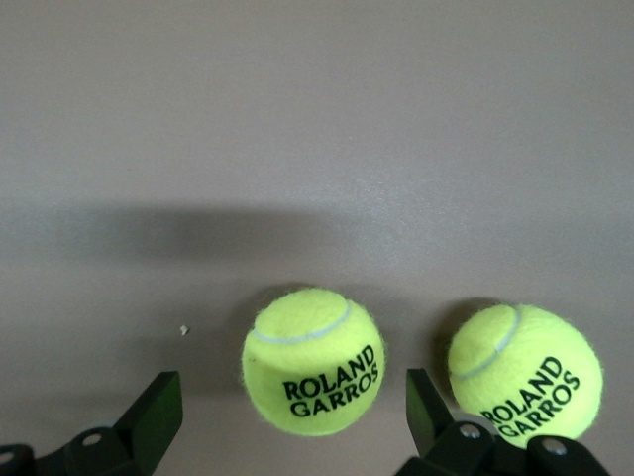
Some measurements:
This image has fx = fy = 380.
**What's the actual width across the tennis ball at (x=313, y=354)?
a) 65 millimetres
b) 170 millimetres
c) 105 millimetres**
a)

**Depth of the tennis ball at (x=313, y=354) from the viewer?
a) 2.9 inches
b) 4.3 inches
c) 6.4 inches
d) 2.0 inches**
c)

